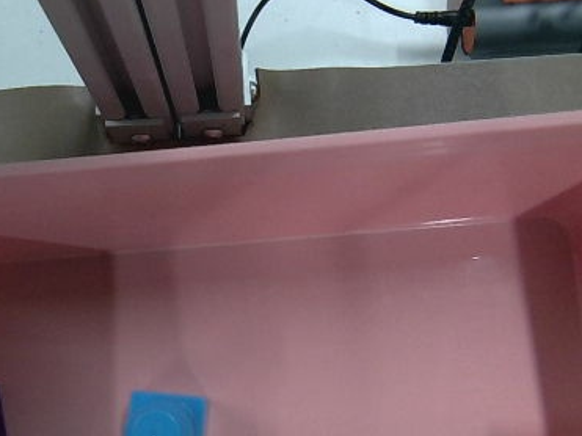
<question>What's the camera's distance to the surface at (295,231)? Give it in inches. Answer in JSON.</question>
<answer>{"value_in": 12.7}</answer>
<question>distance camera the surface at (2,145)
Give it in inches. Answer in JSON.</question>
<answer>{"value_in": 13.3}</answer>
<question>What's the depth of the surface at (504,187) in this frame? Give it in inches. Answer in JSON.</question>
<answer>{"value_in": 11.5}</answer>
<question>depth of the surface at (90,358)
Give it in inches. Answer in JSON.</question>
<answer>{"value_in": 12.3}</answer>
<question>What's the camera depth reading for the surface at (328,283)? Give it in inches. Answer in JSON.</question>
<answer>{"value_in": 12.8}</answer>
<question>Where along the depth axis is the surface at (156,352), counting from the camera? Give it in inches. Answer in JSON.</question>
<answer>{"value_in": 12.4}</answer>
<question>I need to know: is the surface at (531,237) over 20 inches from the camera? Answer in JSON.</question>
<answer>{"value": false}</answer>
